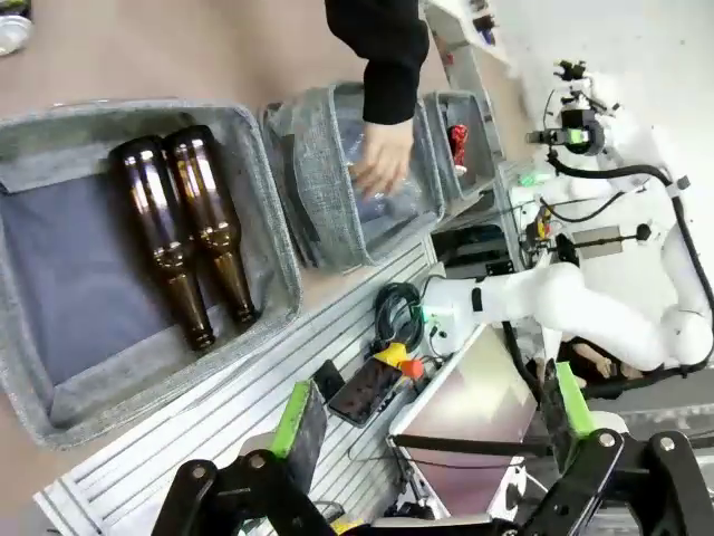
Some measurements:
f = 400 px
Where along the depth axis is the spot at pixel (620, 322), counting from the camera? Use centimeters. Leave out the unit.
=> 72.6
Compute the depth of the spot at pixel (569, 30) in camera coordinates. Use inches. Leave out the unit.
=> 96.7
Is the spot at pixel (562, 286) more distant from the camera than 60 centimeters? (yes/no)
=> Yes.
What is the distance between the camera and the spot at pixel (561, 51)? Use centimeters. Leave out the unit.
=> 256.6
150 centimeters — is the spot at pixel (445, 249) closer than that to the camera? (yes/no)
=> No.
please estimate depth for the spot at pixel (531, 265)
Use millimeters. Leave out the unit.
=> 1971
